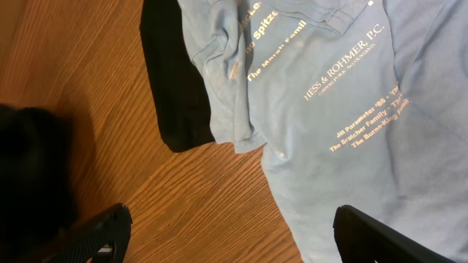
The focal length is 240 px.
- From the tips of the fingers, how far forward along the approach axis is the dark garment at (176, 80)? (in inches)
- 9.1 inches.
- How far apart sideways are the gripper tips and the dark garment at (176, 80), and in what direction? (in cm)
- Left by 7.2 centimetres.
